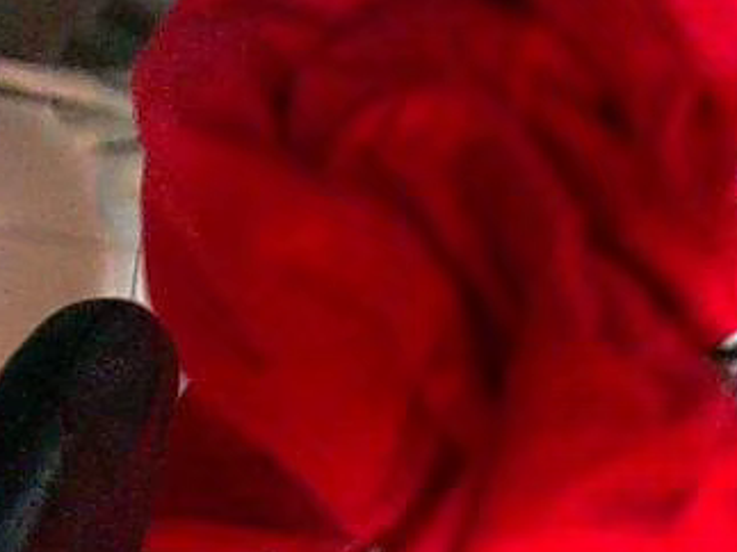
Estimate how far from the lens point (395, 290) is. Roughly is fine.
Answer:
Around 14 centimetres
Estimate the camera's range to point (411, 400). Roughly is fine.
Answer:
Around 13 centimetres
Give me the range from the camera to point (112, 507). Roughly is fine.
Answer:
Around 8 centimetres
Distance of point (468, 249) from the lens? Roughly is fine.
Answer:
Around 14 centimetres
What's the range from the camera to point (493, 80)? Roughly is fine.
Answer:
Around 16 centimetres
